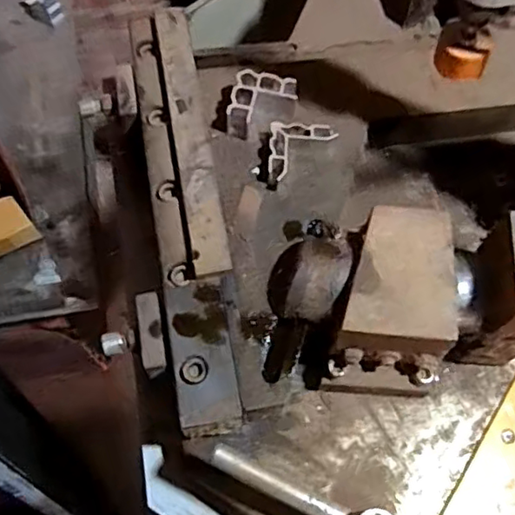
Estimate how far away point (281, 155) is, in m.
0.516
